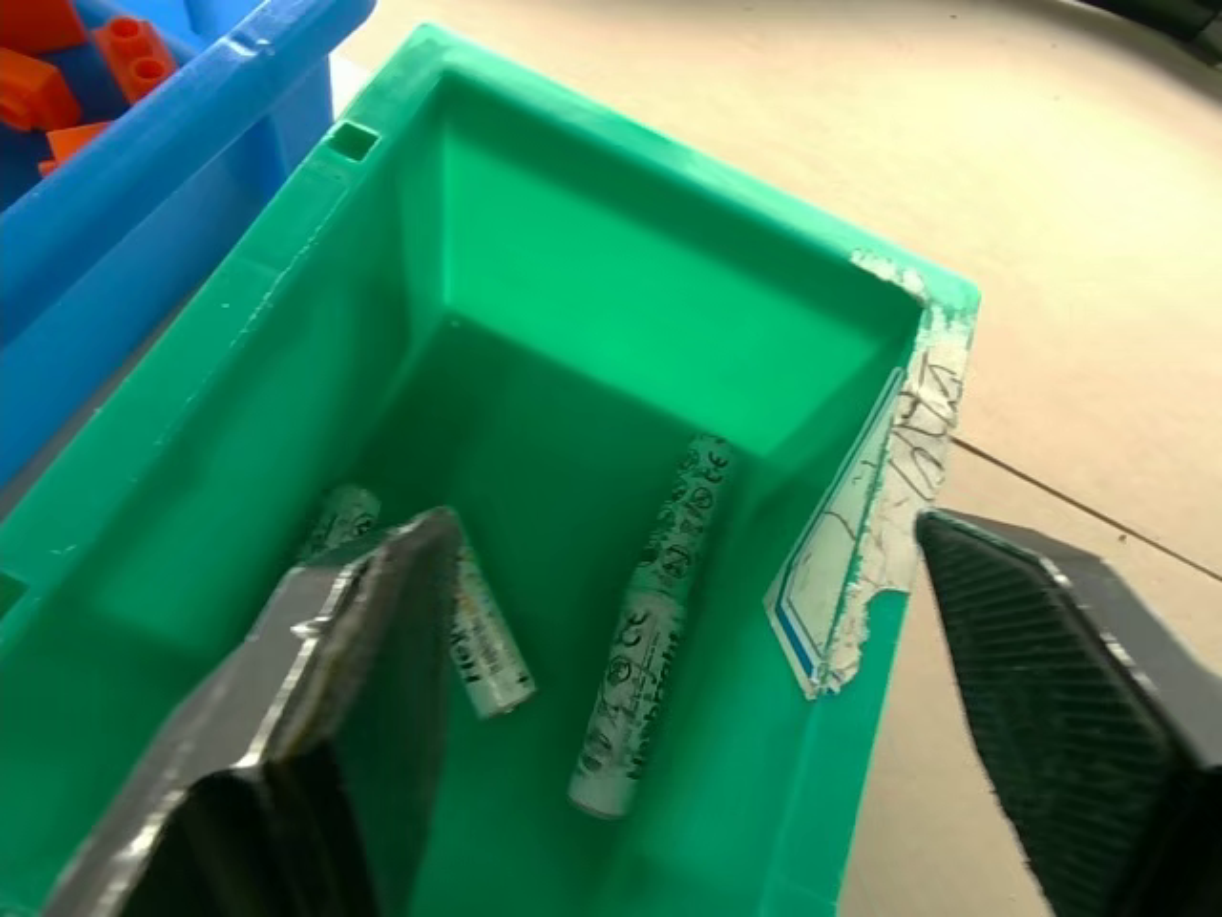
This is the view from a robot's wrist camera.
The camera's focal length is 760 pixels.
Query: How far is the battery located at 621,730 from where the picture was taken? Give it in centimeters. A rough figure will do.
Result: 17 centimeters, roughly.
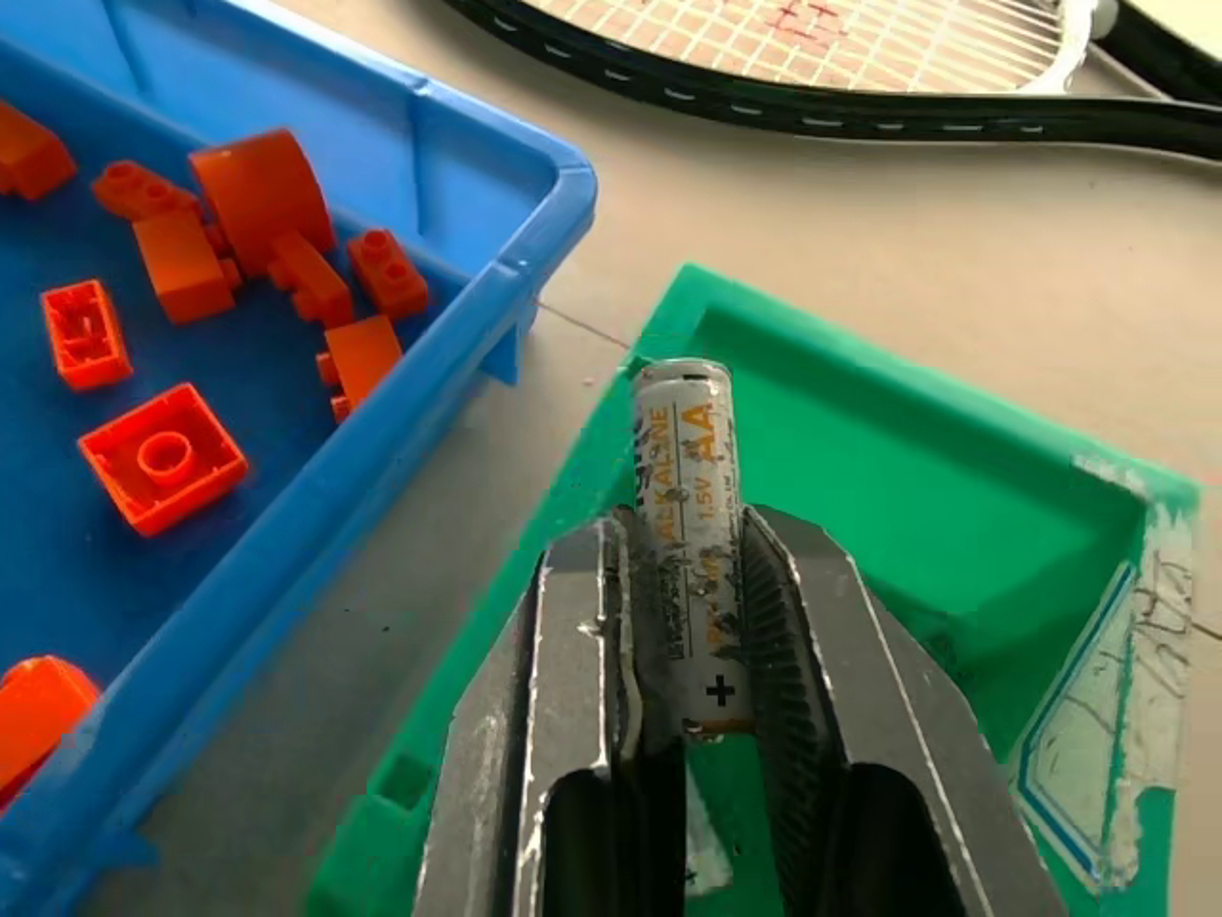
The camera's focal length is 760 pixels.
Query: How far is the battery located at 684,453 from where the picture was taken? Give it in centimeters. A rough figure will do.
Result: 10 centimeters, roughly.
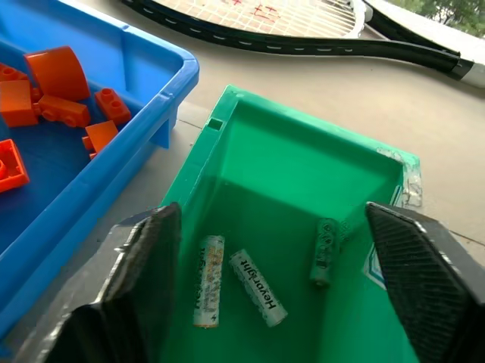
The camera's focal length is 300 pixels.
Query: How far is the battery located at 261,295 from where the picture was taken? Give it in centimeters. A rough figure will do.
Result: 18 centimeters, roughly.
